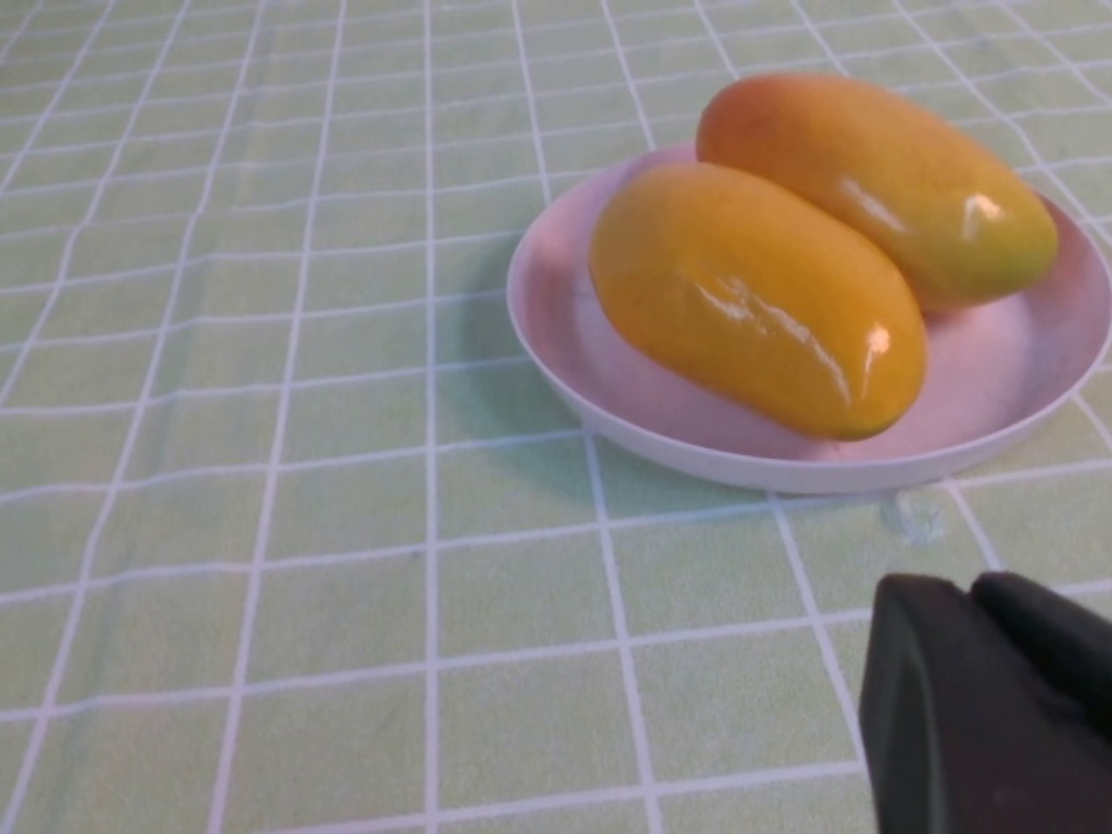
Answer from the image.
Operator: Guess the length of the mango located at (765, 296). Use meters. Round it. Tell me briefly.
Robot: around 0.11m
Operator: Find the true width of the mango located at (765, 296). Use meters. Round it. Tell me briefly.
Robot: 0.06m, roughly.
